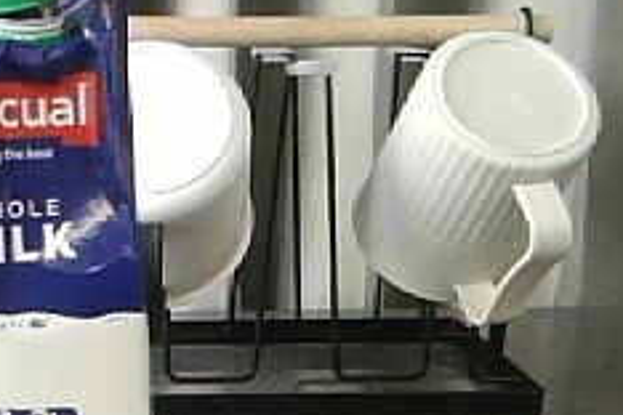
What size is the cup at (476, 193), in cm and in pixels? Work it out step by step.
Real size: about 11.8 cm
Edge pixels: (424, 296), (552, 48)
Size in pixels = sqrt((552 - 424)^2 + (296 - 48)^2) = 279 px
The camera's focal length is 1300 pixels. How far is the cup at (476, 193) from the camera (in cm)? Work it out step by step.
Depth = focal length * real size / size in pixels = 1300 * 11.8 / 279 = 55.0 cm
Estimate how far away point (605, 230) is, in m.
0.81
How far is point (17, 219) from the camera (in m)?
0.35
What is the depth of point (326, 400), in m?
0.59
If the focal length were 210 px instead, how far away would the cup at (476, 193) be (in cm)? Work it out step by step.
Depth = focal length * real size / size in pixels = 210 * 11.8 / 279 = 8.9 cm
